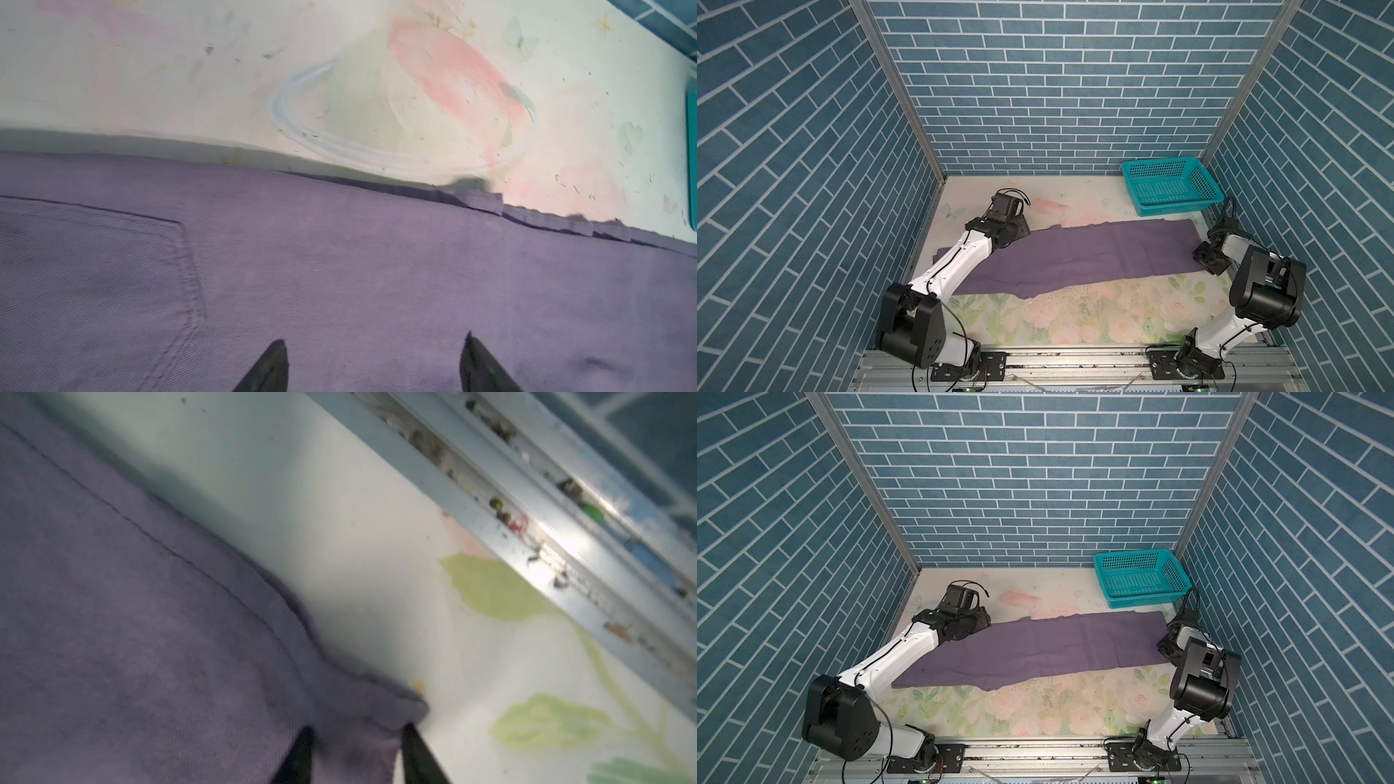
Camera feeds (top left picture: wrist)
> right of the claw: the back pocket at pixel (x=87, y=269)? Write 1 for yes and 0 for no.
0
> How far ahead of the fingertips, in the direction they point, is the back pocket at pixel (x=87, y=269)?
71 millimetres
